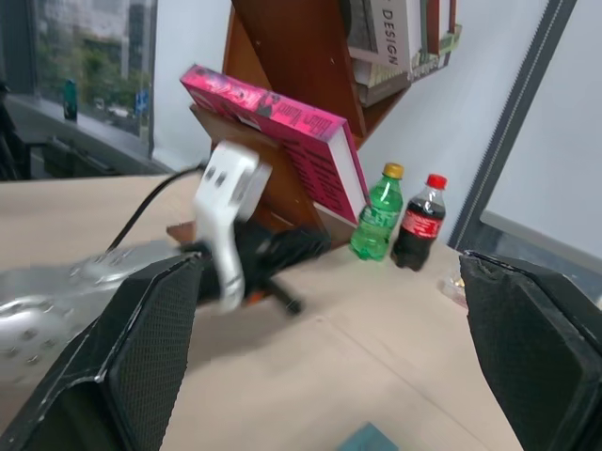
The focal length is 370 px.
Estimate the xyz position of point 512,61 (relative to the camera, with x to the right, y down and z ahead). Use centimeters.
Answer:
(44.3, -32.9, 74.2)

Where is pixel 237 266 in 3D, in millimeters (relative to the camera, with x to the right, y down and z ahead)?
(-44, 33, 284)

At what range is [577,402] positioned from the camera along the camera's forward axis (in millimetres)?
58

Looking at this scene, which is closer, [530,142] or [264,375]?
[264,375]

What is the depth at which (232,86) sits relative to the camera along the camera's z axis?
437mm

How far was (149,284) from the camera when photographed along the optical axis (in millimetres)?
75

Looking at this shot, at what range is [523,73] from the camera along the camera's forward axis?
734mm

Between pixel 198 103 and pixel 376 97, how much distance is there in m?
0.245

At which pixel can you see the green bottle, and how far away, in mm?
(373, 225), 573 mm

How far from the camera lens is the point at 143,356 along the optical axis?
0.066 m

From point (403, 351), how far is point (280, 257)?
0.203 metres

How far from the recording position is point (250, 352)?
367 mm

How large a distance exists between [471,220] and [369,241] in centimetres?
36.8

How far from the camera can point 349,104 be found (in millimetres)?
499

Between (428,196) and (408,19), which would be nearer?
(408,19)

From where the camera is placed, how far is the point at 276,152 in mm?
426

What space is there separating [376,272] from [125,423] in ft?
1.750

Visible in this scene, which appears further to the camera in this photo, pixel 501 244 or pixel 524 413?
pixel 501 244
